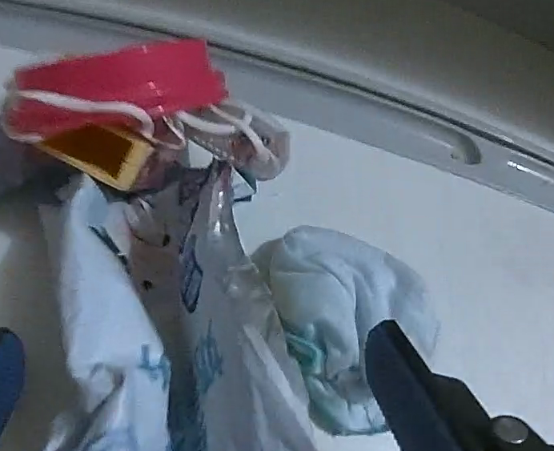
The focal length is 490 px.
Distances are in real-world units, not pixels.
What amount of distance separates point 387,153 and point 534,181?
10.6 centimetres

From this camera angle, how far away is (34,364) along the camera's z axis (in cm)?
15.7

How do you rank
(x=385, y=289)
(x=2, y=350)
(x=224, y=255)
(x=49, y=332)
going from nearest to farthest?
(x=2, y=350), (x=224, y=255), (x=49, y=332), (x=385, y=289)

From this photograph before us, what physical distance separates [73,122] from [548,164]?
28.8cm

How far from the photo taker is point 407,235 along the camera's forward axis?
0.753ft

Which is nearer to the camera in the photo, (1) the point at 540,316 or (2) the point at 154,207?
(2) the point at 154,207

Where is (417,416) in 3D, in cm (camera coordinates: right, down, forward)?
(2.9, 3.7, 8.9)

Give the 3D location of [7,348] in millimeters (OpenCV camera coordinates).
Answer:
(-59, 28, 95)

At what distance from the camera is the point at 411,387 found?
0.09 meters

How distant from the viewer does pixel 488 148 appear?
28.0cm

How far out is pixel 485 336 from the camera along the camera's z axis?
0.689 ft

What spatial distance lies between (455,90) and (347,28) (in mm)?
84

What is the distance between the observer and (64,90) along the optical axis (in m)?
0.13

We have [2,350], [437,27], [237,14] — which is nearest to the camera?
[2,350]

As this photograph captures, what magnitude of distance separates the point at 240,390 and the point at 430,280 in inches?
5.33

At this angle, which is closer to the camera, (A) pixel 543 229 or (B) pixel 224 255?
(B) pixel 224 255

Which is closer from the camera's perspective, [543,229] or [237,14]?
[543,229]

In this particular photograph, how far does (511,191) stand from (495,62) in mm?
132

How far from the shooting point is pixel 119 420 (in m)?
0.10

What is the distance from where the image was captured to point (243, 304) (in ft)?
0.40

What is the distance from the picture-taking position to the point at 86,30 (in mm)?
256

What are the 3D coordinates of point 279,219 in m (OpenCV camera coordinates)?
(0.001, -0.002, 0.216)

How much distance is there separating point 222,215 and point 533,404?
0.564ft
